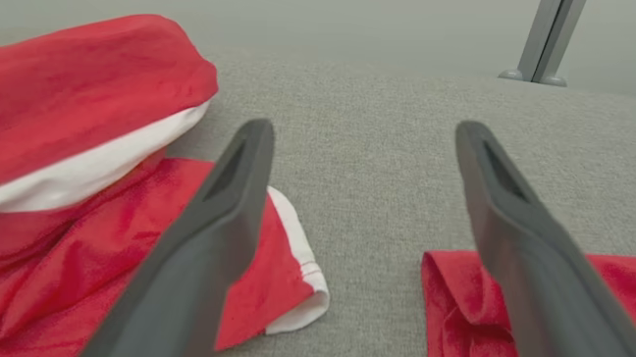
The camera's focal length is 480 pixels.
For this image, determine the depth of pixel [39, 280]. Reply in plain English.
Relative to the camera, pixel [39, 280] sits at a depth of 20 cm.
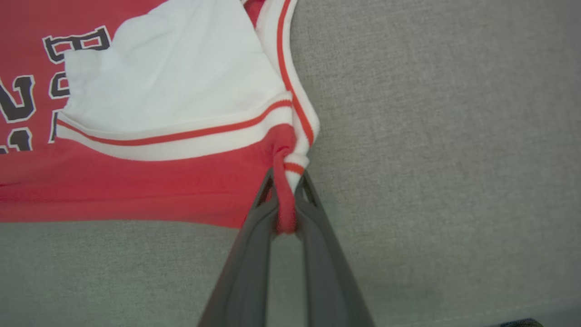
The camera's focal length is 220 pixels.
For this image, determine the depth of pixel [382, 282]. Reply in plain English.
Relative to the camera, pixel [382, 282] sits at a depth of 13 cm.
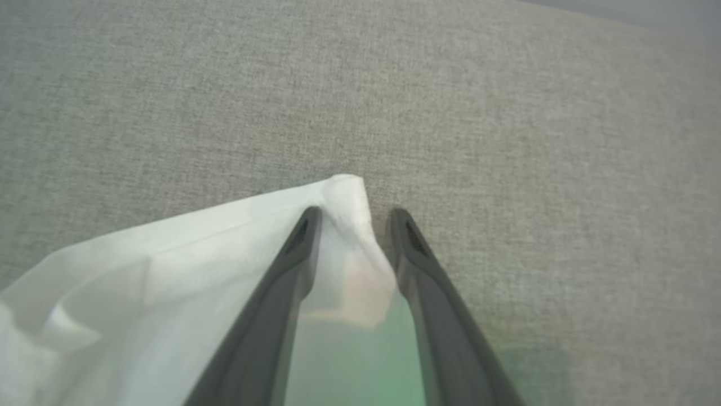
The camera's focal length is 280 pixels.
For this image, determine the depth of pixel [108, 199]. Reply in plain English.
Relative to the camera, pixel [108, 199] sits at a depth of 9 cm.
